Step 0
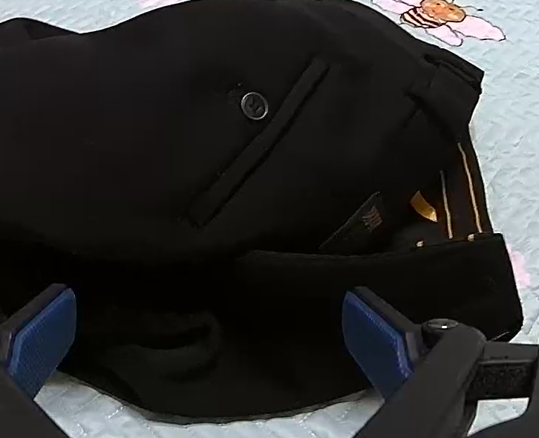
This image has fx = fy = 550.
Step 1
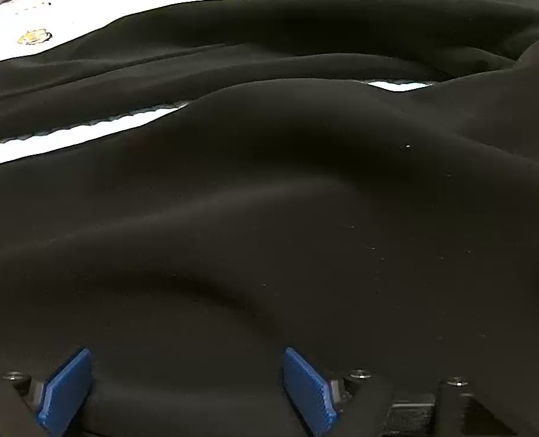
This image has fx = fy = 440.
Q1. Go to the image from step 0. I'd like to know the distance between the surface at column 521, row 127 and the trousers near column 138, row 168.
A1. About 36 centimetres apart.

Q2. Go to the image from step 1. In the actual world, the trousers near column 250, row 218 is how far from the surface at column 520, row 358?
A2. I get 11 centimetres.

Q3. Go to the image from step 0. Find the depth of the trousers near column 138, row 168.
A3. I'd estimate 27 centimetres.

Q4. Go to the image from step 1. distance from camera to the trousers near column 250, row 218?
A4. Estimated at 16 centimetres.

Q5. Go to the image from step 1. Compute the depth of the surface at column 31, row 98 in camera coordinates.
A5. Somewhere near 38 centimetres.

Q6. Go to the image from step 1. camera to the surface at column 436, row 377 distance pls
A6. The depth is 12 centimetres.

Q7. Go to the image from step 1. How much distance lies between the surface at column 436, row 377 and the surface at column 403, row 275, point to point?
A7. That's roughly 4 centimetres.

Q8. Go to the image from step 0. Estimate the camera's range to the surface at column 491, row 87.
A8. 50 centimetres.

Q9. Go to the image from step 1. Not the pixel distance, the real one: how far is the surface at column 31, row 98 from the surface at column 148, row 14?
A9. It's about 15 centimetres.

